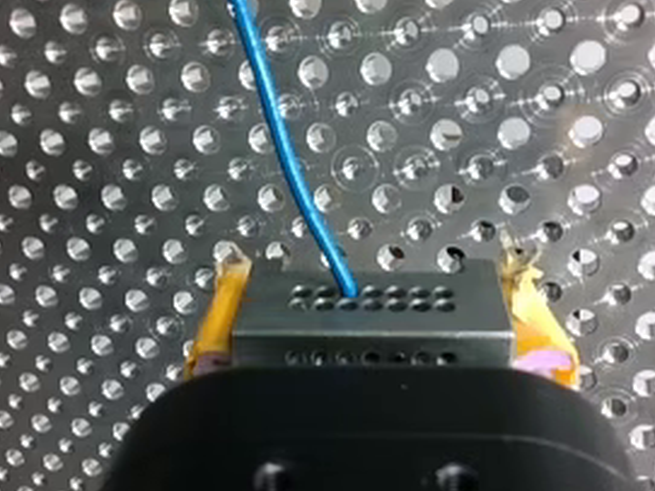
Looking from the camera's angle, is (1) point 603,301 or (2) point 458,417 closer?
(2) point 458,417

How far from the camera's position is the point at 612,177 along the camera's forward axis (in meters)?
0.205

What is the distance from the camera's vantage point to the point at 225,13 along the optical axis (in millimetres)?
229

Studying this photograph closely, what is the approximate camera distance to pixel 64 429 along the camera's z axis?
31.5 centimetres

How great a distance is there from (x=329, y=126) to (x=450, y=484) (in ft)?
0.553

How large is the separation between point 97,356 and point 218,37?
0.137m

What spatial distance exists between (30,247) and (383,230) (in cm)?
14.3

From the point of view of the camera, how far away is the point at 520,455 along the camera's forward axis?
0.075 meters

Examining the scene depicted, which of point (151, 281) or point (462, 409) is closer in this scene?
point (462, 409)

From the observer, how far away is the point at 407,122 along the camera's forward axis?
8.69 inches

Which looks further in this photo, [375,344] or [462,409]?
[375,344]

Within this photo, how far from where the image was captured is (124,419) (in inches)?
11.86

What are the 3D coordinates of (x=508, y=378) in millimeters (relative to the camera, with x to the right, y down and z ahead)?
(22, 16, 87)

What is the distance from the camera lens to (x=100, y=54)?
0.819ft

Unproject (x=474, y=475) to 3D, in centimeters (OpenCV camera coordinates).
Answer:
(1.5, 2.3, 7.2)

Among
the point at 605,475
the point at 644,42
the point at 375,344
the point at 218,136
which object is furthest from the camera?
the point at 218,136

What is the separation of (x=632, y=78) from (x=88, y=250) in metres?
0.199

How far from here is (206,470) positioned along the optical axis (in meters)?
0.075

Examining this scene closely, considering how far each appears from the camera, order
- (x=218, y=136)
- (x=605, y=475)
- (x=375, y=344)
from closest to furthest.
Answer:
1. (x=605, y=475)
2. (x=375, y=344)
3. (x=218, y=136)

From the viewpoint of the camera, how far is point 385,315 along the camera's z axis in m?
0.111

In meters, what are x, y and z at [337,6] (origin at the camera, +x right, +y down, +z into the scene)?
(0.003, -0.071, 0.217)

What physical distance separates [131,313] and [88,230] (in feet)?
0.113
